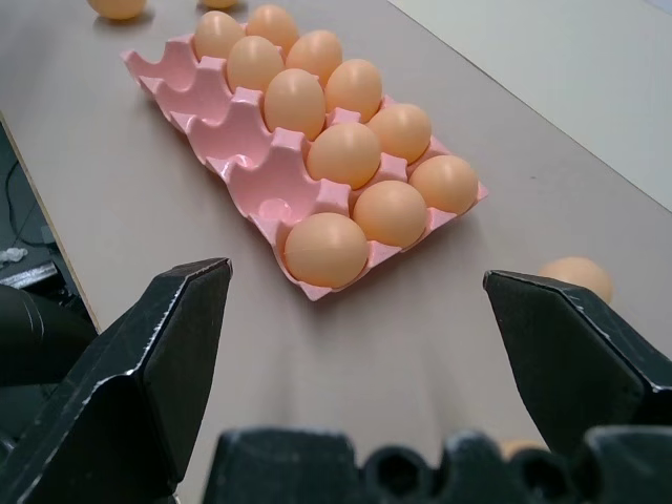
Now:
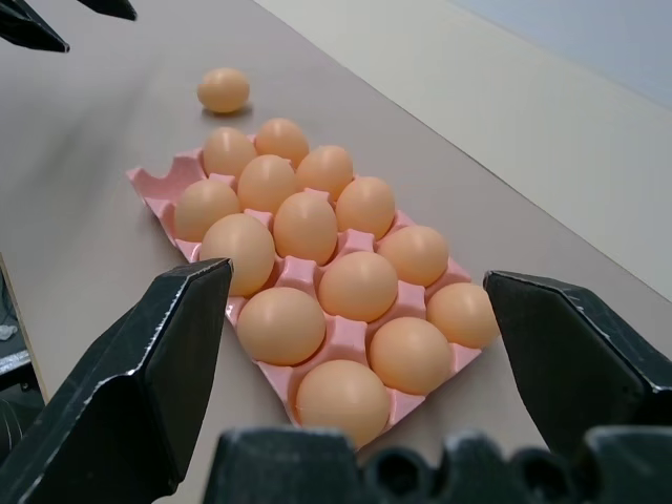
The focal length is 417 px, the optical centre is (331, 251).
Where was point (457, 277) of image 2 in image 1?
[438, 153]
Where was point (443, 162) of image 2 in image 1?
[436, 60]
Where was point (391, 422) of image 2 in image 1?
[369, 265]
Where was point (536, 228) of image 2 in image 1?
[522, 122]
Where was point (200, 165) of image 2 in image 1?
[191, 50]
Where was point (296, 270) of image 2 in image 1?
[285, 139]
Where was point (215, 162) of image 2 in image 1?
[207, 45]
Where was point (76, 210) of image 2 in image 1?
[71, 94]
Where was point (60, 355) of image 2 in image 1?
[68, 217]
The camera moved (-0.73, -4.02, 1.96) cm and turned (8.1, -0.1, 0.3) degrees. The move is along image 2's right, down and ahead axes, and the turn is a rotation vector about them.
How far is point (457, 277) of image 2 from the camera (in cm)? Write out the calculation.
In image 1: (438, 153)
Lens distortion: small
Without the rotation = (438, 153) rotated by (-8.1, 0.1, -0.3) degrees = (436, 213)
Shift in y = 213 - 277 = -64 px
Pixels from centre = 213 - 251 = -38 px
Depth = (focal length * move down - pixels from centre * move ahead) / shift = (417 * (-4.02) - (-38) * 1.96) / (-64) = (-1676.34 - (-74.48)) / (-64) = -1601.86 / (-64) = 25.0 cm
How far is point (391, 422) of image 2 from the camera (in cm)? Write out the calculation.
In image 1: (369, 265)
Lens distortion: small
Without the rotation = (369, 265) rotated by (-8.1, 0.1, -0.3) degrees = (371, 325)
Shift in y = 325 - 422 = -97 px
Pixels from centre = 325 - 251 = 74 px
Depth = (focal length * move down - pixels from centre * move ahead) / shift = (417 * (-4.02) - 74 * 1.96) / (-97) = (-1676.34 - 145.04) / (-97) = -1821.38 / (-97) = 18.8 cm
